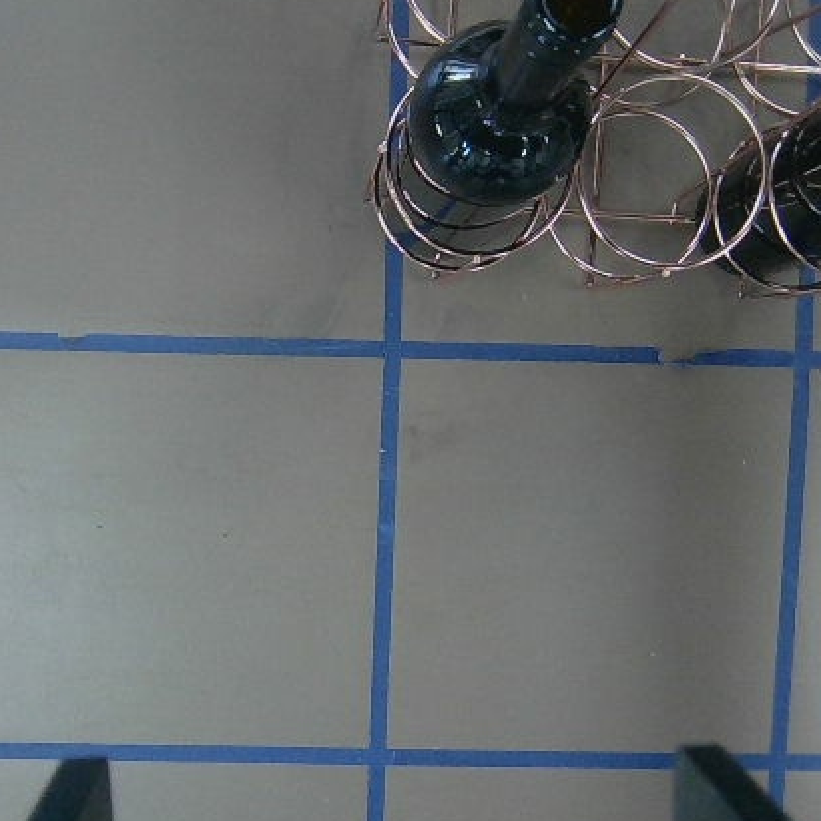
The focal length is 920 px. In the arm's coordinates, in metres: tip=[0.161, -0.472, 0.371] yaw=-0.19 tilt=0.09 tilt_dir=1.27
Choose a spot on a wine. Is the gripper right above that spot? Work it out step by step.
Wine: pixel (501, 102)
Where the gripper would land: (335, 527)
Offset right in the image ≈ 0.059 m
Offset up in the image ≈ 0.175 m
Image right, in the arm's axes = (cos(yaw), sin(yaw)) = (cos(-0.19), sin(-0.19)) = (0.982, -0.189)
Image up, in the arm's axes = (-sin(yaw), cos(yaw)) = (0.189, 0.982)
Move = offset right × image right + offset up × image up = 0.059 × (0.982, -0.189) + 0.175 × (0.189, 0.982) = (0.091, 0.161) m
Target = tip + move = (0.161, -0.472) + (0.091, 0.161) = (0.252, -0.311) m
Distance to move = √(0.091² + 0.161²) = 0.185 m
Lined up (within 0.02 m)? 0.185 ≥ 0.02, so no
